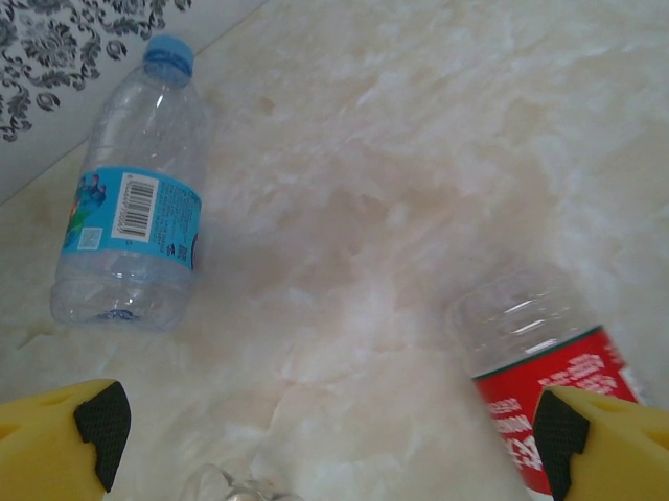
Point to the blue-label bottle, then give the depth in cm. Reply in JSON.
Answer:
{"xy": [131, 223], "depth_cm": 21.3}

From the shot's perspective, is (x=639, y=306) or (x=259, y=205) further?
(x=259, y=205)

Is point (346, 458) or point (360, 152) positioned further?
point (360, 152)

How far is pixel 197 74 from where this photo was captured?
1.053ft

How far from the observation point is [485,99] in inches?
10.81

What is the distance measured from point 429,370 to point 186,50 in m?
0.261

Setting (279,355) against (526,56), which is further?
(526,56)

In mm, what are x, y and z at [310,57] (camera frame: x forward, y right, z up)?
(309, -12, 148)

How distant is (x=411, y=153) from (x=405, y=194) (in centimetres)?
3.0

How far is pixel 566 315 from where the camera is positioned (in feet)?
0.567

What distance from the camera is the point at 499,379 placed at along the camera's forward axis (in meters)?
0.175

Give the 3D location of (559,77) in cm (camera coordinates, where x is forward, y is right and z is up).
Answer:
(27.0, 15.4, 11.7)

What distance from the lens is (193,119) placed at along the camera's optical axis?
0.296 meters

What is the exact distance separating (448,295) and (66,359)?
0.248 metres

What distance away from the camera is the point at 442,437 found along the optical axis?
21.8 centimetres

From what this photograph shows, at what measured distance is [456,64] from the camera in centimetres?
28.7

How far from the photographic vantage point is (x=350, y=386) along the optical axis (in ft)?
0.766

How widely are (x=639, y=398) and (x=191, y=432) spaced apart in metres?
0.223
